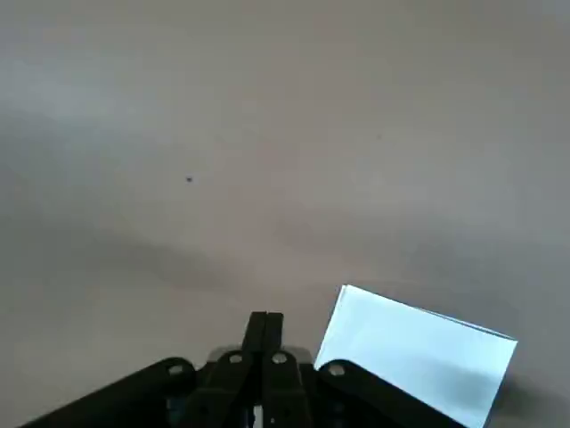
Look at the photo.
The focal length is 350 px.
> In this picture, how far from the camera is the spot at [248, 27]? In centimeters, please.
Roughly 23.7 centimeters.
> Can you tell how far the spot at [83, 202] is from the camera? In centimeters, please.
Roughly 24.4 centimeters.
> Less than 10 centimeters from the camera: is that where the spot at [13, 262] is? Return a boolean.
False
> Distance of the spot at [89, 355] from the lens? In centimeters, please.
Roughly 25.6 centimeters.
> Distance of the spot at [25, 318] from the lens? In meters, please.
Roughly 0.250 meters.
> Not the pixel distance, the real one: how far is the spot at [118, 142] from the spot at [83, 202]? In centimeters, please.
Roughly 5.0 centimeters.
